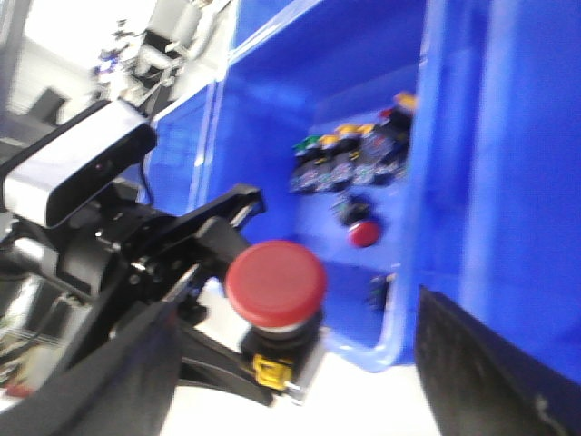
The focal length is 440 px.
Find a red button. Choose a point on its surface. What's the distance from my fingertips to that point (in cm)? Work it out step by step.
Where the fingertips would meet: pixel (296, 329), depth ≈ 11.7 cm
Red button: pixel (277, 279), depth ≈ 16.8 cm
Ahead = object depth - fingertip depth = 16.8 - 11.7 = 5.1 cm
Right of the fingertips ≈ -0.7 cm
Down from the fingertips ≈ -0.5 cm
Straight-line distance = √(ahead² + right² + down²) = √(5.1² + (-0.7)² + (-0.5)²) = 5.2 cm
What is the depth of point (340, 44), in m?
0.498
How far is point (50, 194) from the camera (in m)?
0.195
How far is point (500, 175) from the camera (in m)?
0.221
